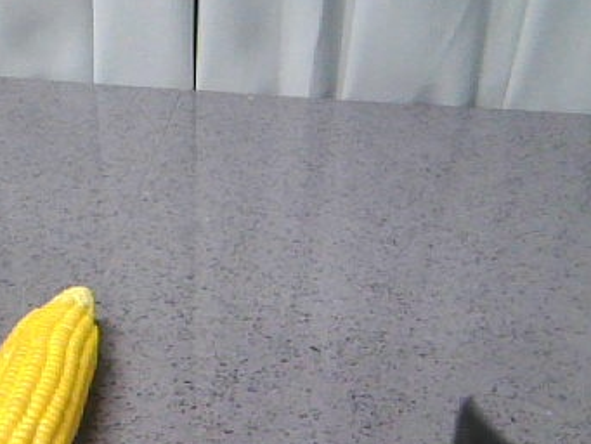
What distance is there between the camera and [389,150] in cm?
67.8

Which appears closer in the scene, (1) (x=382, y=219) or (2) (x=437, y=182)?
(1) (x=382, y=219)

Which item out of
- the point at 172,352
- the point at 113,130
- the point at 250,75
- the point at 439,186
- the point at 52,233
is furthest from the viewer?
the point at 250,75

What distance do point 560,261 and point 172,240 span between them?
24.0 cm

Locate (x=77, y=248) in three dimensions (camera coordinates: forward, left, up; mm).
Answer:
(514, 134, -16)

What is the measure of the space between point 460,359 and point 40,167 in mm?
329

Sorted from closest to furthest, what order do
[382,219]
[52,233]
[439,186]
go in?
1. [52,233]
2. [382,219]
3. [439,186]

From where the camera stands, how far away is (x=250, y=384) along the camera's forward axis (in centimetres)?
41.8

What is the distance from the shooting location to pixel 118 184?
59.4 cm

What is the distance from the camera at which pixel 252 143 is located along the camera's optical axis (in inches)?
26.45

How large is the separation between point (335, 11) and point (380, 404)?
0.421 m

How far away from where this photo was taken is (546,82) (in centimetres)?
75.9

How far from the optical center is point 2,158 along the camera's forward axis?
0.615 m

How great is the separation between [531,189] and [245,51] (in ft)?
0.887

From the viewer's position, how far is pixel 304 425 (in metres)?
0.395

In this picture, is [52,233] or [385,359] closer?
[385,359]

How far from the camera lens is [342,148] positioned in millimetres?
675

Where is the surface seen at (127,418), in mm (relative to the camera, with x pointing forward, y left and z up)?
(387, 78, -91)

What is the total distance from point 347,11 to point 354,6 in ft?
0.041

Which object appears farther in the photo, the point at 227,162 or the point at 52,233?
the point at 227,162

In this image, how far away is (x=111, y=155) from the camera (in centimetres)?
63.4

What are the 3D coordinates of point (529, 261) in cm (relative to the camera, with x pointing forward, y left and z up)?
(54.7, -14.3, -2.5)

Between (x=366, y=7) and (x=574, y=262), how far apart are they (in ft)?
0.952
